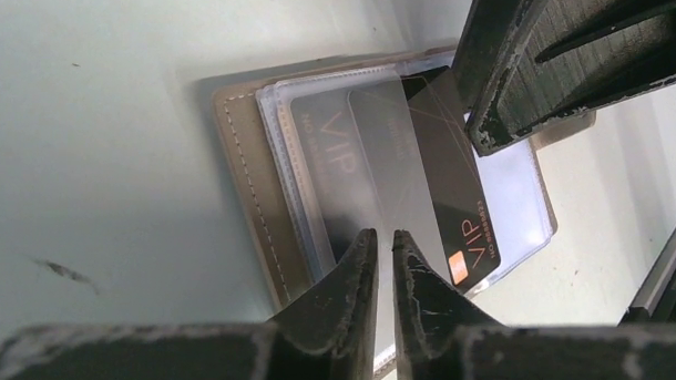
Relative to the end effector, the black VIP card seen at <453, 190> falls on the right.
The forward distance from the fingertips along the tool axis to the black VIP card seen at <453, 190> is 3.4 centimeters.
